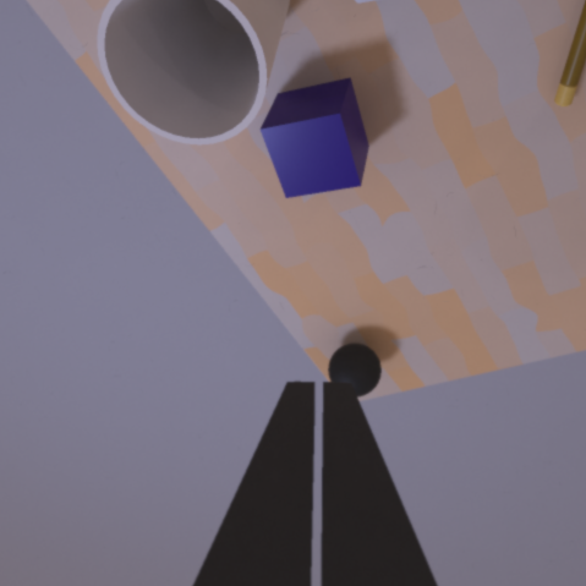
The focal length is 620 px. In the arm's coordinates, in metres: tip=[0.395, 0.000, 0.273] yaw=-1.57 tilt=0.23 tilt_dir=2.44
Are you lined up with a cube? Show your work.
Cube: pixel (317, 138)
Going straight down, the gripper lands at: (396, 11)
Offset right in the picture ≈ -0.034 m
Offset up in the picture ≈ -0.051 m
Picture right, in the arm's axes = (cos(yaw), sin(yaw)) = (cos(-1.57), sin(-1.57)) = (0.001, -1.000)
Picture up, in the arm's axes = (-sin(yaw), cos(yaw)) = (1.000, 0.001)
Move = offset right × picture right + offset up × picture up = -0.034 × (0.001, -1.000) + (-0.051) × (1.000, 0.001) = (-0.051, 0.034) m
New position = tip + move = (0.395, 0.000) + (-0.051, 0.034) = (0.344, 0.034) m
Length of the move = √((-0.051)² + 0.034²) = 0.061 m
Lined up (within 0.02 m)? 0.061 ≥ 0.02, so no
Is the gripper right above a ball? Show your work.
Ball: pixel (356, 367)
Going straight down, the gripper lands at: (396, 11)
Offset right in the picture ≈ -0.006 m
Offset up in the picture ≈ -0.239 m
Picture right, in the arm's axes = (cos(yaw), sin(yaw)) = (cos(-1.57), sin(-1.57)) = (0.001, -1.000)
Picture up, in the arm's axes = (-sin(yaw), cos(yaw)) = (1.000, 0.001)
Move = offset right × picture right + offset up × picture up = -0.006 × (0.001, -1.000) + (-0.239) × (1.000, 0.001) = (-0.239, 0.006) m
New position = tip + move = (0.395, 0.000) + (-0.239, 0.006) = (0.156, 0.006) m
Length of the move = √((-0.239)² + 0.006²) = 0.239 m
Lined up (within 0.02 m)? 0.239 ≥ 0.02, so no
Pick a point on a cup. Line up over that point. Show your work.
Cup: pixel (197, 42)
Going straight down, the gripper lands at: (396, 11)
Offset right in the picture ≈ -0.097 m
Offset up in the picture ≈ -0.010 m
Picture right, in the arm's axes = (cos(yaw), sin(yaw)) = (cos(-1.57), sin(-1.57)) = (0.001, -1.000)
Picture up, in the arm's axes = (-sin(yaw), cos(yaw)) = (1.000, 0.001)
Move = offset right × picture right + offset up × picture up = -0.097 × (0.001, -1.000) + (-0.010) × (1.000, 0.001) = (-0.010, 0.097) m
New position = tip + move = (0.395, 0.000) + (-0.010, 0.097) = (0.385, 0.097) m
Length of the move = √((-0.010)² + 0.097²) = 0.098 m
Lined up before moving (within 0.02 m)? 0.098 ≥ 0.02, so no
